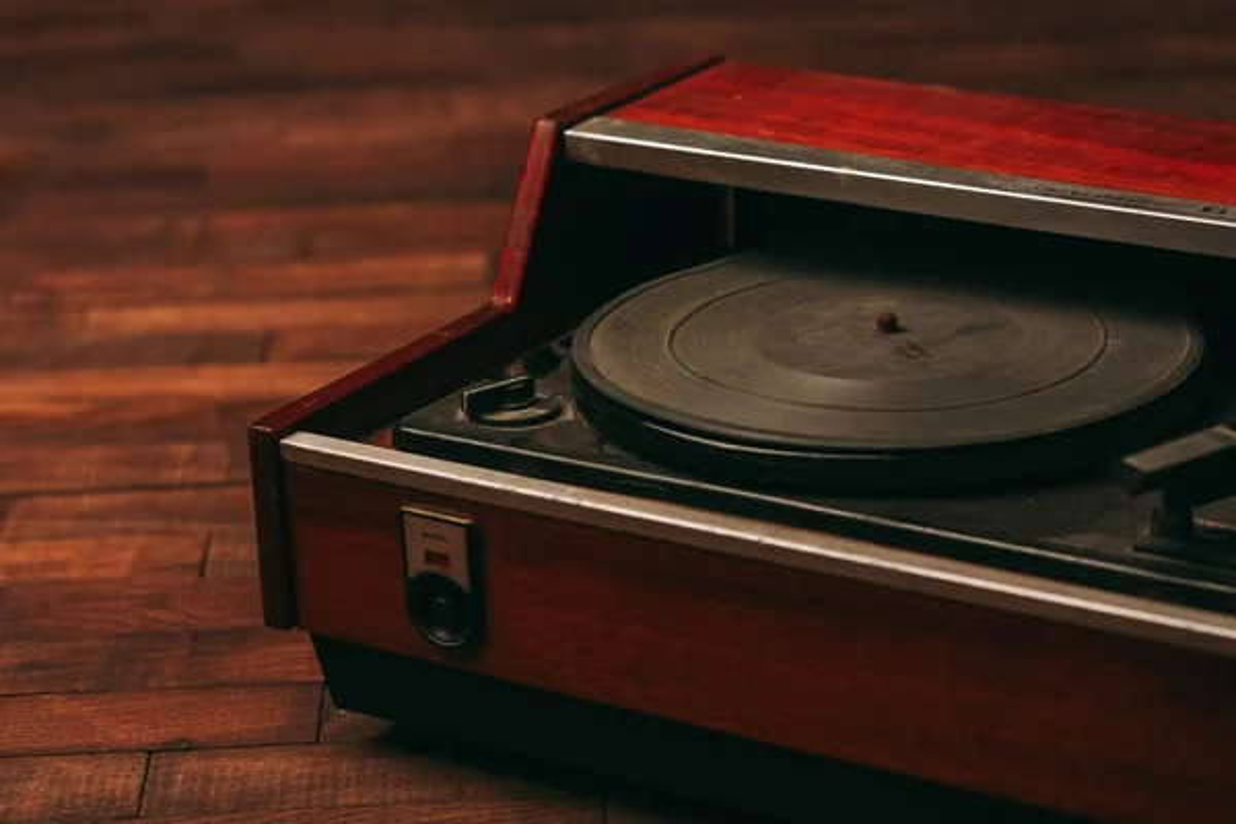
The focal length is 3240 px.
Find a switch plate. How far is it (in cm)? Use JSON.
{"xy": [437, 544], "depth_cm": 121.3}
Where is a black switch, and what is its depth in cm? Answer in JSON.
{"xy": [441, 610], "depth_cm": 122.4}
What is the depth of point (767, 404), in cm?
119.9
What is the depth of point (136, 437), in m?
1.673
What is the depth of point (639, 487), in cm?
117.9
